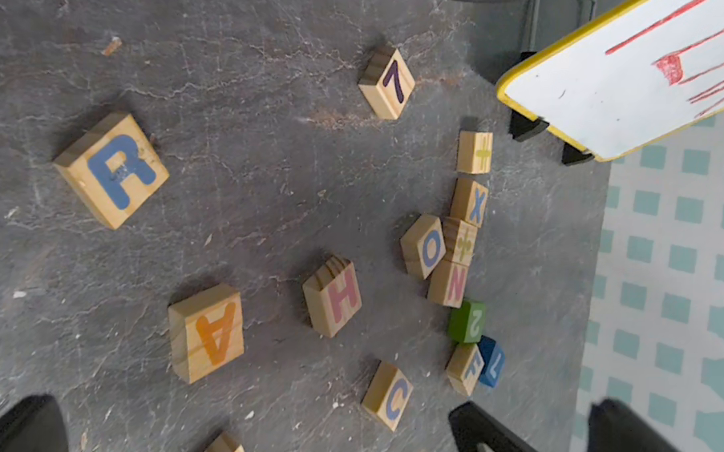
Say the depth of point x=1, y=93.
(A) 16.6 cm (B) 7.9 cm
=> (A) 16.6 cm
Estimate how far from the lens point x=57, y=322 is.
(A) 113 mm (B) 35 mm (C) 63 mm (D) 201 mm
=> (D) 201 mm
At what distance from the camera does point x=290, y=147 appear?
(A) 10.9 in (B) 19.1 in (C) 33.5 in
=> (A) 10.9 in
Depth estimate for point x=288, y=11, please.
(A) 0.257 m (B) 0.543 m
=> (A) 0.257 m
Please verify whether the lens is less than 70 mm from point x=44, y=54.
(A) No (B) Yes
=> (A) No
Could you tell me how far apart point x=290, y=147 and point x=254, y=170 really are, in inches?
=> 1.0 in
